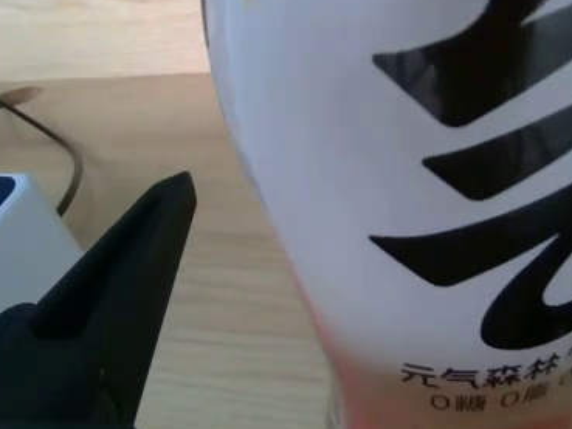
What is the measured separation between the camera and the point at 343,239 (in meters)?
0.062

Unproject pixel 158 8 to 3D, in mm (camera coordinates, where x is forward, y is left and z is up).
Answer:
(462, 109, 181)

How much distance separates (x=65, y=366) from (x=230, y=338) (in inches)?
5.97

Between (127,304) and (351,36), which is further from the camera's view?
(127,304)

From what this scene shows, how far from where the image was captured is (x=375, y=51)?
4.8cm

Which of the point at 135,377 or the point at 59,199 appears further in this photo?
the point at 59,199

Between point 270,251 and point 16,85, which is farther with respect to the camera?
point 16,85

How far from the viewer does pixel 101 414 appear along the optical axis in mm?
78

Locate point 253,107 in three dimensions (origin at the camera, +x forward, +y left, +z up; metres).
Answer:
(0.058, 0.003, 0.012)

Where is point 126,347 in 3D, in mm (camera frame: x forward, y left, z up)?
(85, 25, -21)

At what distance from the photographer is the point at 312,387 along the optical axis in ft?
0.638

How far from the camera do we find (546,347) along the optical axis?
68 mm

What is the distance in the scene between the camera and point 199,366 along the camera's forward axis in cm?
21.4

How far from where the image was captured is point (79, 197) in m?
0.349

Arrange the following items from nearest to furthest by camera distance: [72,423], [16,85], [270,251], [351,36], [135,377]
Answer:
[351,36], [72,423], [135,377], [270,251], [16,85]

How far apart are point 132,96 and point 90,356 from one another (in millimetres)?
424

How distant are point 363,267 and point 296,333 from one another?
0.159 meters

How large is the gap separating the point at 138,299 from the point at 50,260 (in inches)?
6.31

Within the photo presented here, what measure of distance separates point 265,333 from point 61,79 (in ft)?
1.408

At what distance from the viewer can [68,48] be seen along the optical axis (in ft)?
1.706

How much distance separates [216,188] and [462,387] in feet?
0.847

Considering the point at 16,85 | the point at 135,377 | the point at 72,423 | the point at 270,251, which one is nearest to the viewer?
the point at 72,423

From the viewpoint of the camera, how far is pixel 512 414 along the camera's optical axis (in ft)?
0.257
